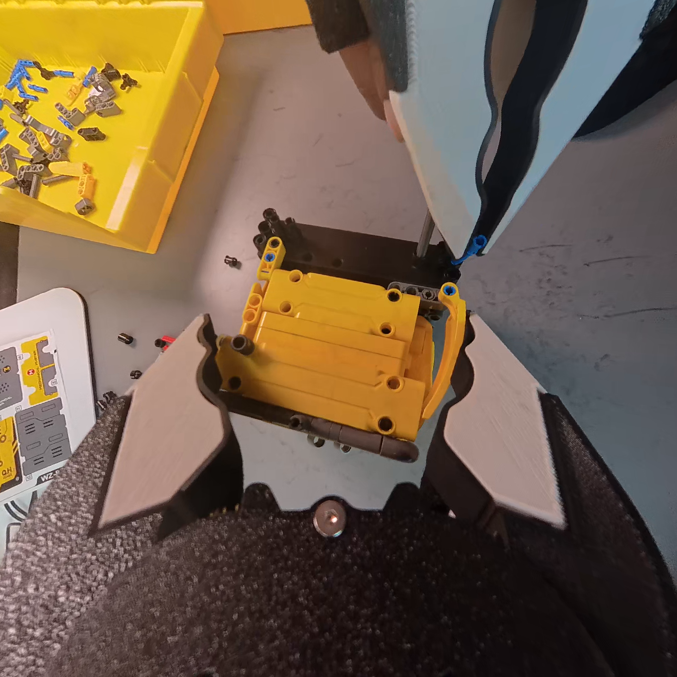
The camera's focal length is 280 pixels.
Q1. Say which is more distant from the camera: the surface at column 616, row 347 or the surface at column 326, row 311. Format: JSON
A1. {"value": "surface at column 616, row 347"}

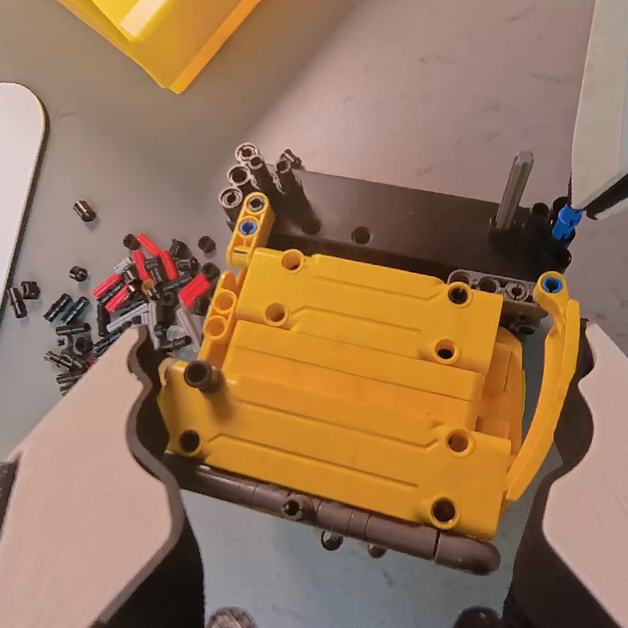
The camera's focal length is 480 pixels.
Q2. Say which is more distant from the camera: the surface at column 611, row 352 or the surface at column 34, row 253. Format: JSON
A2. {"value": "surface at column 34, row 253"}

